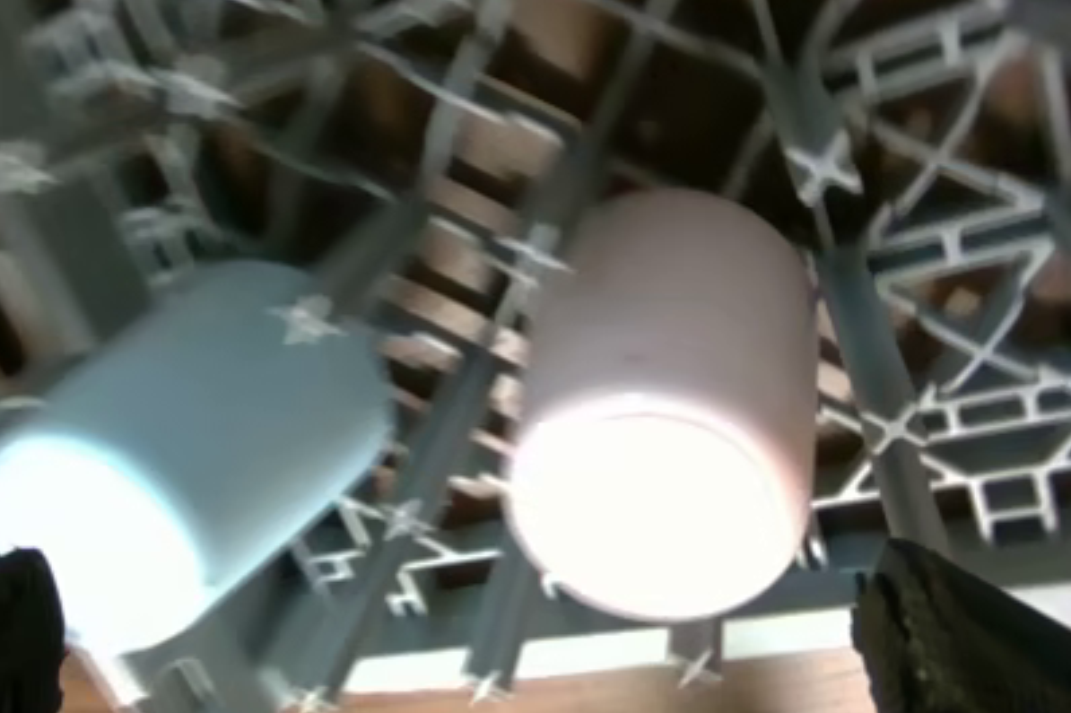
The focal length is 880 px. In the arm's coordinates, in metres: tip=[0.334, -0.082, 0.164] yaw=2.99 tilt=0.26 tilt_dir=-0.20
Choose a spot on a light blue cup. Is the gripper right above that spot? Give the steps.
Light blue cup: at (211, 429)
Going straight down, the gripper lands at: (578, 251)
Error right in the image ≈ -0.072 m
Error up in the image ≈ -0.033 m
Image right, in the arm's axes = (cos(yaw), sin(yaw)) = (cos(2.99), sin(2.99)) = (-0.989, 0.151)
Image up, in the arm's axes = (-sin(yaw), cos(yaw)) = (-0.151, -0.989)
Move = error right · image right + error up · image up = -0.072 · (-0.989, 0.151) + (-0.033) · (-0.151, -0.989) = (0.076, 0.022) m
Target = tip + move = (0.334, -0.082) + (0.076, 0.022) = (0.410, -0.060) m
Length of the move = √(0.076² + 0.022²) = 0.079 m
Lined up (within 0.02 m)? 0.079 ≥ 0.02, so no
